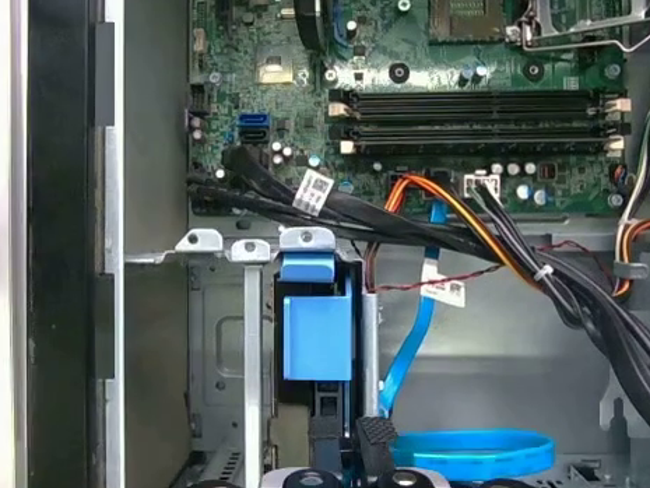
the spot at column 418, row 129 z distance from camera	309 mm
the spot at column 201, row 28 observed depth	319 mm
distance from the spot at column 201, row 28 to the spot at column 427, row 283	196 mm
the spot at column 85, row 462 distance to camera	163 mm
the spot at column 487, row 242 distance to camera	262 mm
